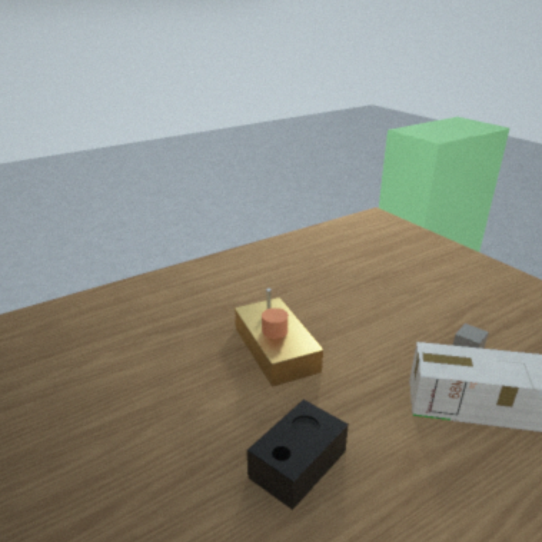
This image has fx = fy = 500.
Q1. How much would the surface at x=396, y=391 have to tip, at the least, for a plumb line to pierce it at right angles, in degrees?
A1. 0

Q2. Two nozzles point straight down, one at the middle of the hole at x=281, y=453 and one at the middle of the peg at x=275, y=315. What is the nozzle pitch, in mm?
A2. 216

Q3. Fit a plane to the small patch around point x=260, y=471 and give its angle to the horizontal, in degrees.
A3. 90

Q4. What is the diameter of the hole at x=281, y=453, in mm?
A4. 19

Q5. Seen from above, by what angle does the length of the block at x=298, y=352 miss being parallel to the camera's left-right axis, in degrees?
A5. 67

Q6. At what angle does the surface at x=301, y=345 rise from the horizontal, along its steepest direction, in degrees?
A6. 0

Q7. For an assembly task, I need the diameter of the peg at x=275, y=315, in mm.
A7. 36

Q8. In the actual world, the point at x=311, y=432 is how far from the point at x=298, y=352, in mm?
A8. 138

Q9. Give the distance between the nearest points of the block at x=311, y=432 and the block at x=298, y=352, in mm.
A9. 76

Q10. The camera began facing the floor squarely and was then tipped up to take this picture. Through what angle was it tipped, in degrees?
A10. 61

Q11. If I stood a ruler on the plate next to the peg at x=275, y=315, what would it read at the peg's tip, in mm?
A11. 26

